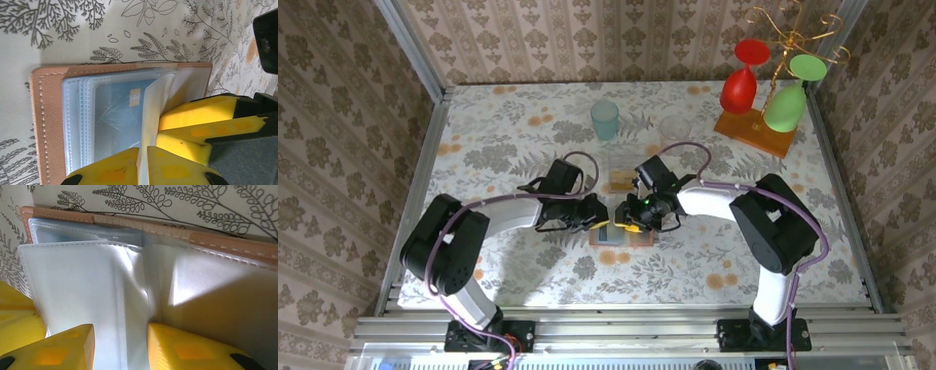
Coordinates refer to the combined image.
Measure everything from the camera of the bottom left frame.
For the jaws to reach the sleeves located at (x=86, y=287), they need to travel 0.6 in left, 0.7 in up and 0.4 in forward.
